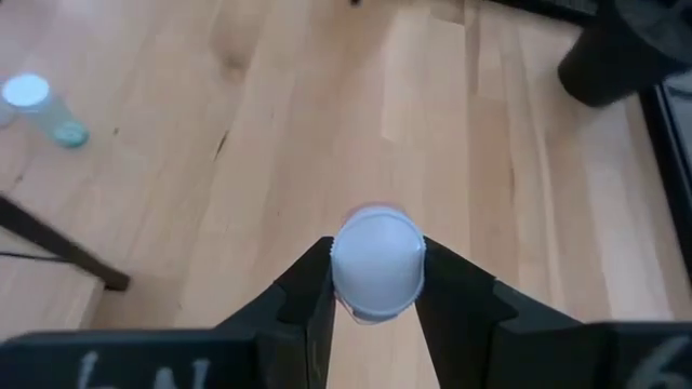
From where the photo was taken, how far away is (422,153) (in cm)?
35.4

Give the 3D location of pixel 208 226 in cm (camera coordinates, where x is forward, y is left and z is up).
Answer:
(28.9, 11.3, -2.7)

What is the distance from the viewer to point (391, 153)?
0.35 metres

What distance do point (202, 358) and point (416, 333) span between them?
0.28 m

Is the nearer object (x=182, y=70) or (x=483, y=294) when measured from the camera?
(x=483, y=294)

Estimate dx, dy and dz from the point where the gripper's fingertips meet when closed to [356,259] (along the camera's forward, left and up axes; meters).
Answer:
(-0.020, 0.008, 0.002)

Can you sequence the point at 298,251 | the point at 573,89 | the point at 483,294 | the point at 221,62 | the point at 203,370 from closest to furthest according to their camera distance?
the point at 203,370, the point at 483,294, the point at 298,251, the point at 221,62, the point at 573,89

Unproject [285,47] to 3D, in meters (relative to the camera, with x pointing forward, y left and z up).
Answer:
(0.371, 0.062, 0.156)

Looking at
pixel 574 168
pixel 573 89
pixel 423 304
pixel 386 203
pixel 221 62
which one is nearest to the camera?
pixel 423 304

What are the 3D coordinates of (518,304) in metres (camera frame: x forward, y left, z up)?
(0.067, -0.033, -0.021)

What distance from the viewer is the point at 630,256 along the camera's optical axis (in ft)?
1.17

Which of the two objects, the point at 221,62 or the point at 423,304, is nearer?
the point at 423,304

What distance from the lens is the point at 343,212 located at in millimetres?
315

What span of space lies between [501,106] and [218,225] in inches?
12.88

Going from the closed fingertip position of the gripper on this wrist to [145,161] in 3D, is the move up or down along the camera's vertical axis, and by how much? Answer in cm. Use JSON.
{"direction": "up", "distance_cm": 4.6}

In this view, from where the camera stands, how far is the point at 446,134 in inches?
14.49

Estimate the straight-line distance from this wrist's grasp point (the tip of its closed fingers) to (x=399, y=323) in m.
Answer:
0.20

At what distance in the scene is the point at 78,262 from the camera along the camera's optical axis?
190mm

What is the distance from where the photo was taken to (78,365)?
3.5cm

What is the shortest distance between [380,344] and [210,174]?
0.663 feet

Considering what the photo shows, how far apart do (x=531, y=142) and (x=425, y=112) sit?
0.12 metres

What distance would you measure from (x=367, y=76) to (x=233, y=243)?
22.2 centimetres

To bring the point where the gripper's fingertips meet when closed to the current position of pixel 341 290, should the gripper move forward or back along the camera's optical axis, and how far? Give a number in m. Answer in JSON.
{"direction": "back", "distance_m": 0.020}

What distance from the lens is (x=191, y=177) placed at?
30.1 centimetres

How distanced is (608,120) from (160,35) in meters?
0.52

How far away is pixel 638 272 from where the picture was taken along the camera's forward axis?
35.1 cm
